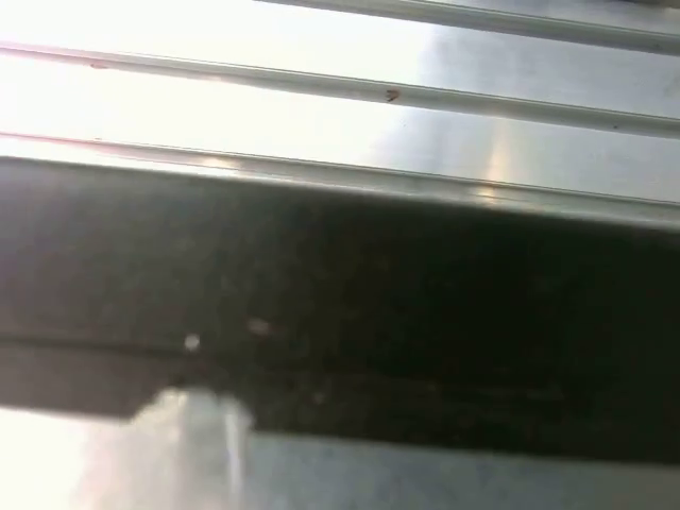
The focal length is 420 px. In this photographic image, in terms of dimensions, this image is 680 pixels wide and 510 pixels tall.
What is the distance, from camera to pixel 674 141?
206 millimetres

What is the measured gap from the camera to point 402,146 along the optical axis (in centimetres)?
20.1

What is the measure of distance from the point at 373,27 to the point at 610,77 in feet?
0.39

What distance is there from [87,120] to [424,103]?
0.16 metres

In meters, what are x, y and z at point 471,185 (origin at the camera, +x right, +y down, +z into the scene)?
(0.065, -0.037, 0.204)

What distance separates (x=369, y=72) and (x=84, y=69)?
5.07 inches

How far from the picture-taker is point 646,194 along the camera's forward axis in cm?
20.7

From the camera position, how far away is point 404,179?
0.20m

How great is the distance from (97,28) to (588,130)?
231 millimetres

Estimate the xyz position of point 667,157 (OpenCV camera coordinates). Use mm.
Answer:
(164, -51, 206)

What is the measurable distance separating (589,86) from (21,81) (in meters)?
0.26

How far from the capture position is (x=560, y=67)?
0.20 m

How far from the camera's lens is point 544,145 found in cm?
20.4

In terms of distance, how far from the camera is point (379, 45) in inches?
7.75

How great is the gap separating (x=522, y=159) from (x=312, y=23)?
0.12 m

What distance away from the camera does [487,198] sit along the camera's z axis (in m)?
0.20

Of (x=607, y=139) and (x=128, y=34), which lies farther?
(x=607, y=139)

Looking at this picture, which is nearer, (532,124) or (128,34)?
(128,34)

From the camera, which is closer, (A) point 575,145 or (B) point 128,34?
(B) point 128,34

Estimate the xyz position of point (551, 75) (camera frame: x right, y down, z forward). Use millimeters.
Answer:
(103, -90, 202)

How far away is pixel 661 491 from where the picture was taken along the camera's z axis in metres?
0.18
